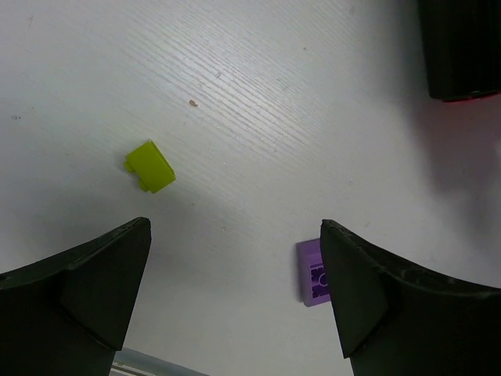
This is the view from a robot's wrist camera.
Moving from the yellow-green brick at (145, 160) to the purple brick at (315, 294), does the horizontal pixel coordinate increase?
(a) yes
(b) no
=> a
Would turning the camera left swing it toward or away from the yellow-green brick at (145, 160)?
(a) away from
(b) toward
=> b
